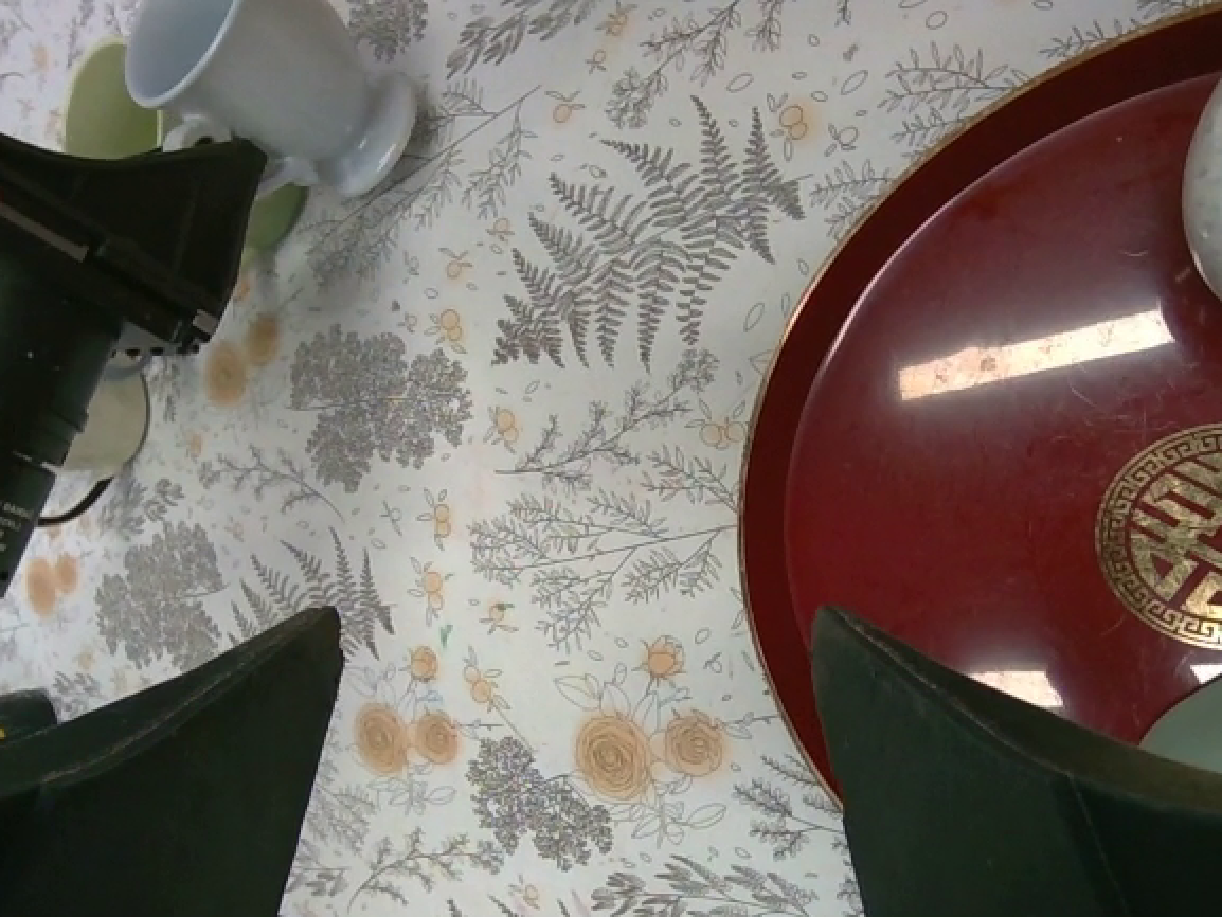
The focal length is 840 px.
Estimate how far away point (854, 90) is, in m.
0.303
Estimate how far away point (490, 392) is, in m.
0.400
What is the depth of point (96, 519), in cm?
59.0
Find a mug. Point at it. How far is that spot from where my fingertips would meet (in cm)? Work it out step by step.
Where the fingertips would meet: pixel (573, 625), depth ≈ 14.9 cm
Mug: pixel (267, 73), depth ≈ 32.4 cm
Ahead = object depth − fingertip depth = 32.4 − 14.9 = 17.5 cm
Right of the fingertips ≈ -12.2 cm
Down from the fingertips ≈ -19.4 cm
Distance = √(ahead² + right² + down²) = √(17.5² + (-12.2)² + (-19.4)²) = 28.8 cm
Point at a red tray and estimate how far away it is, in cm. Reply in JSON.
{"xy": [1011, 386], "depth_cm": 28.1}
